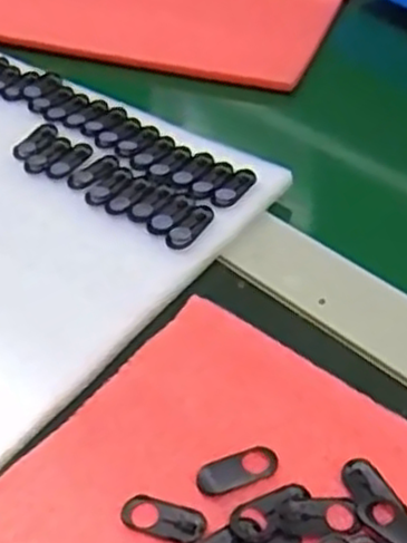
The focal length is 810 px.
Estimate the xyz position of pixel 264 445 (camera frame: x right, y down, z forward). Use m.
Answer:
(0.024, 0.068, 0.320)

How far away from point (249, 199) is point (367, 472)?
166 mm

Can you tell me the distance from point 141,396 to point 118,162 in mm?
154

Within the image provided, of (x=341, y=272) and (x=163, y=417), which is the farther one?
(x=341, y=272)

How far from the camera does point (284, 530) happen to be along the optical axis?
0.292 metres

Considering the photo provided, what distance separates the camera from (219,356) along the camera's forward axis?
1.158 feet

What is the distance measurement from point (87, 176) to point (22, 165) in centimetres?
4.1

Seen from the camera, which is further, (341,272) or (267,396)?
(341,272)

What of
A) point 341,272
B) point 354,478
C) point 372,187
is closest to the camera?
point 354,478

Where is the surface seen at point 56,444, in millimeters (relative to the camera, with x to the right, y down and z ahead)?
(-59, 70, 332)

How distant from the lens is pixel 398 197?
847 millimetres

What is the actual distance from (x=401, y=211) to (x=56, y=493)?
62.3cm

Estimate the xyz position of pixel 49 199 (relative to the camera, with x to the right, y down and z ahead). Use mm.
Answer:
(-82, -39, 438)

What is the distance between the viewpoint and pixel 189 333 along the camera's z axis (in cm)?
36.5

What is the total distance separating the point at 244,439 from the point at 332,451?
35 mm

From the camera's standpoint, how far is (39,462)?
1.074 feet

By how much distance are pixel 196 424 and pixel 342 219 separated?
572 millimetres

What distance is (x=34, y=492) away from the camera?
318 millimetres

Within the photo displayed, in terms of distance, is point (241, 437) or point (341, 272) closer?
point (241, 437)

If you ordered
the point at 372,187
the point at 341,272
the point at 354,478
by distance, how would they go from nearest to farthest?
the point at 354,478, the point at 341,272, the point at 372,187

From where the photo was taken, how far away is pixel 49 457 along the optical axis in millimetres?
328

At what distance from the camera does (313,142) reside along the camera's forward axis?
79.0 centimetres

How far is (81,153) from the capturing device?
45.9 cm
